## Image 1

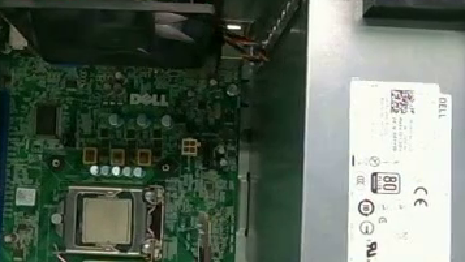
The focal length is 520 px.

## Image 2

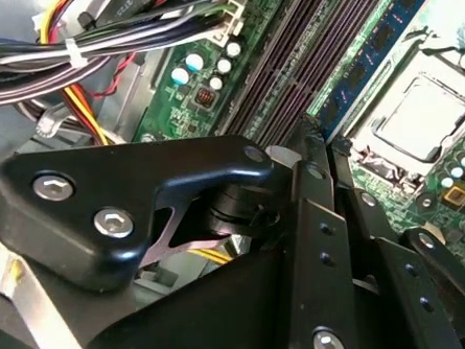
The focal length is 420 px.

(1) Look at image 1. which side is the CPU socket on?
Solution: left
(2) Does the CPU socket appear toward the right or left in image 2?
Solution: right
